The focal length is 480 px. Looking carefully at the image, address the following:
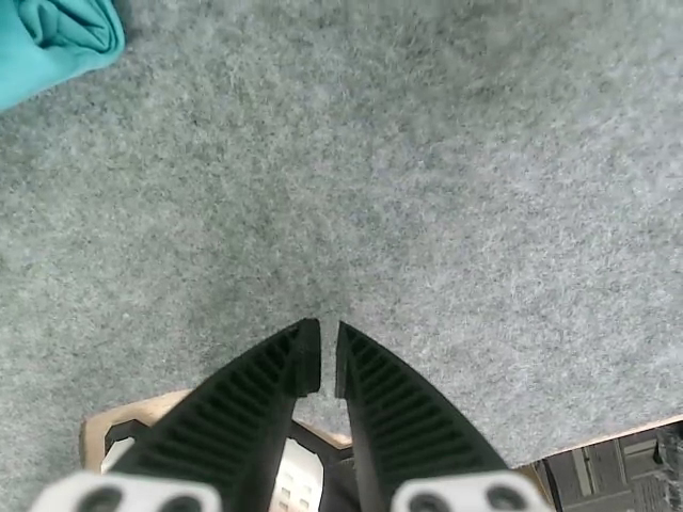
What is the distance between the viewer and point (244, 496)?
0.081 meters

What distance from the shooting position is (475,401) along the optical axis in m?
0.223

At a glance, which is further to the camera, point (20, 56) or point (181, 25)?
point (181, 25)

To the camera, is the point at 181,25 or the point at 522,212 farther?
the point at 522,212

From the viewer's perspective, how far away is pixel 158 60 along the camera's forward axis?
0.554 ft

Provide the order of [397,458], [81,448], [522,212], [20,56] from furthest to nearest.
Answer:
[81,448] > [522,212] > [20,56] > [397,458]

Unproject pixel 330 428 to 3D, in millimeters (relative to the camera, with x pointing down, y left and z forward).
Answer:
(81, 10, 227)

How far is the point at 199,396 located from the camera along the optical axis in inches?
3.84

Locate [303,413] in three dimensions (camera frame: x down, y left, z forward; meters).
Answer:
(0.073, 0.022, 0.223)

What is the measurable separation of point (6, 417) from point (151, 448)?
0.196 m

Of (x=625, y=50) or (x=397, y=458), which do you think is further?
(x=625, y=50)

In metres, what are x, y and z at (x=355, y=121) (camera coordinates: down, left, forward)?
(-0.050, -0.002, 0.177)

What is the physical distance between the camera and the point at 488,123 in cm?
17.8

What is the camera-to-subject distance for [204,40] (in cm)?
16.6

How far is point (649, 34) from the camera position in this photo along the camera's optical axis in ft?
0.548

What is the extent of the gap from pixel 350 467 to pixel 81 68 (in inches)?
7.95

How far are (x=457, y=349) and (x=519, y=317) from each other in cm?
3.0

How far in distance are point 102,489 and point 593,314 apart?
19.7 centimetres

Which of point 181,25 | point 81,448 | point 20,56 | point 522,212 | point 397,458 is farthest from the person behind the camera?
point 81,448

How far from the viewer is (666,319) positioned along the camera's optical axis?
0.210 meters

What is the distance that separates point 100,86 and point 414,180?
0.118m

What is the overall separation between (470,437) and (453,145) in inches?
4.70

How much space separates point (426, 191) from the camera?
0.187 meters
